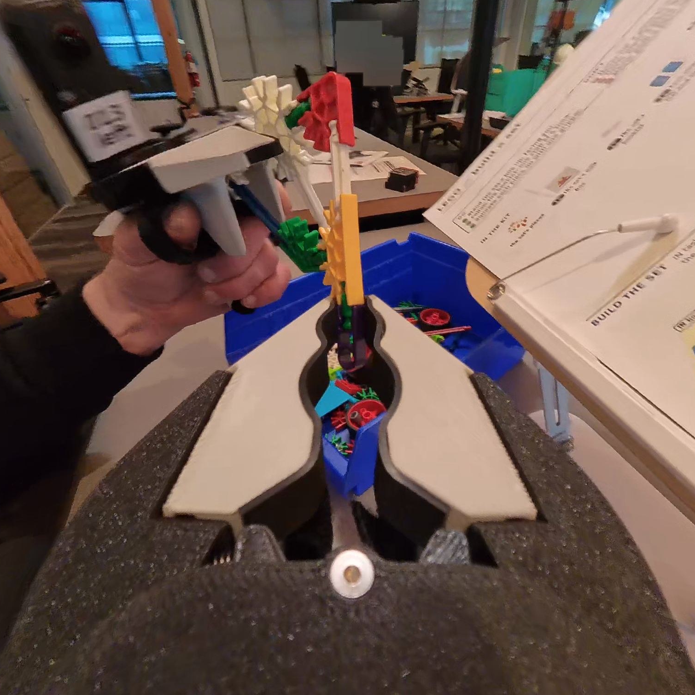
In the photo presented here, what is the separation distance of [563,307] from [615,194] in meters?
0.079

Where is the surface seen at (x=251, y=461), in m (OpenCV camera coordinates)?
(-0.018, 0.022, 0.072)

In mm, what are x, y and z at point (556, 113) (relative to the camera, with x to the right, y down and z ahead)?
(167, -186, 285)

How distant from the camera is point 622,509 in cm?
29.4

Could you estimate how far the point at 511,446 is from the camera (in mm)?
75

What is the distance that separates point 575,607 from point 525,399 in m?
0.380

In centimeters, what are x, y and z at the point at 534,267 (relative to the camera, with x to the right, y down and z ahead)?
(12.5, -5.3, 24.2)

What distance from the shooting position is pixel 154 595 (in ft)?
0.166

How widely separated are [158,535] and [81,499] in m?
0.359

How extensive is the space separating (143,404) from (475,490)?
43.8 cm

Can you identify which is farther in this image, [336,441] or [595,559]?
[336,441]

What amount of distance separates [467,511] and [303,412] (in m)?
0.038

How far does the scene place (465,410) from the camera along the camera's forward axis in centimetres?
8.3

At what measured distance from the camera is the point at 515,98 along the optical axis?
8.565 ft

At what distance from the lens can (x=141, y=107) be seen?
14.423 ft

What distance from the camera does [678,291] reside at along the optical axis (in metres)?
0.176

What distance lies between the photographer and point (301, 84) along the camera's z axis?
4.872 m

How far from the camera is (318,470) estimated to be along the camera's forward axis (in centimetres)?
7.3

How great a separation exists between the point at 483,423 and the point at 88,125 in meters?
0.279

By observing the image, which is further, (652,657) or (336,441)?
(336,441)
